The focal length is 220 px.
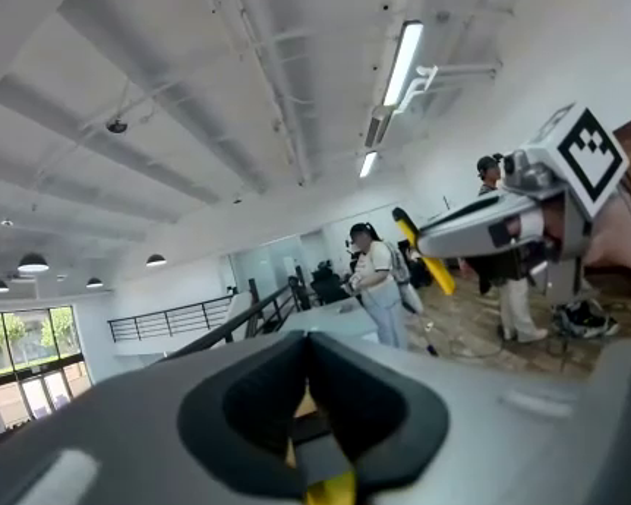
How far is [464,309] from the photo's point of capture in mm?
2856

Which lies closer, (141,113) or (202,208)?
(141,113)

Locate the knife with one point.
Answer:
[444, 280]

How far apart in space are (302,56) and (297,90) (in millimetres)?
659

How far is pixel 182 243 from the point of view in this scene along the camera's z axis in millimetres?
5700

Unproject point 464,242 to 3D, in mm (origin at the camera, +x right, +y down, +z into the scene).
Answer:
(124, -6, 166)

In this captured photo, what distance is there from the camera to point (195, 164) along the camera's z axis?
3873mm

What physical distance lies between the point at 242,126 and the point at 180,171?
1928 mm

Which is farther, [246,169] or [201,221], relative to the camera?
[201,221]

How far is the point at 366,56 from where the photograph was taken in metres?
2.12

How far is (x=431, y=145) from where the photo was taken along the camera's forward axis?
13.810 feet

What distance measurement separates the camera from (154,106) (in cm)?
198.1

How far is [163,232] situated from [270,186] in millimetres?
3510

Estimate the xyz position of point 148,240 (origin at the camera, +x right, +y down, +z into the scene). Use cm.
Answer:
(-499.1, -22.5, 561.8)

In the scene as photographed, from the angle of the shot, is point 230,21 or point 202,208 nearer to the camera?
point 230,21

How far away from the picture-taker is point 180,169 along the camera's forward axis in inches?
152.64

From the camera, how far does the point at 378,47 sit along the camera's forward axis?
1.99 m

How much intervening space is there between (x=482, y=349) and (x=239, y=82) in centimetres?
402.0
